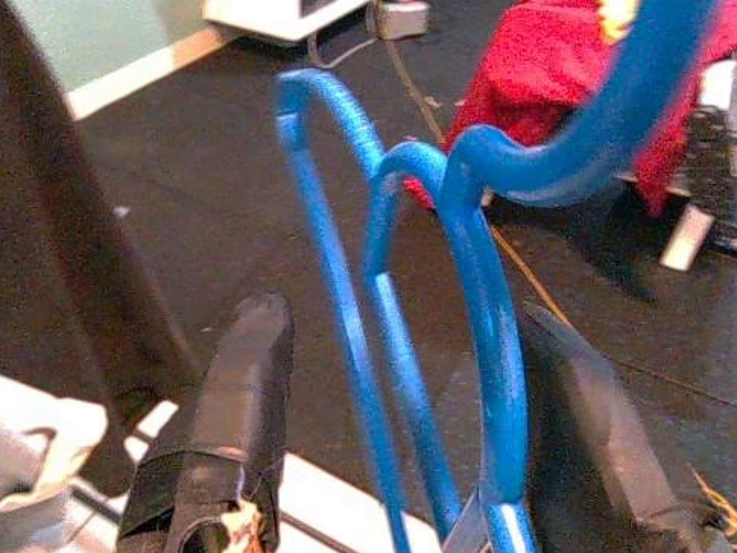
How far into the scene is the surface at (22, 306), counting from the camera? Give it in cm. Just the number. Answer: 39.9
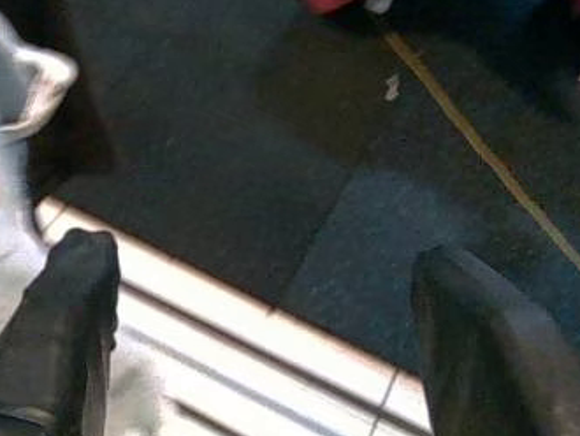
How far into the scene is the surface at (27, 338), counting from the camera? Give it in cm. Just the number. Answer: 7.4
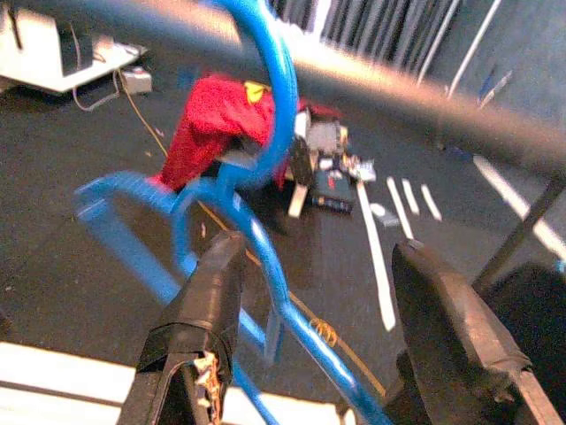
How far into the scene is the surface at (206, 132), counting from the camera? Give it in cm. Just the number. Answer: 114.7
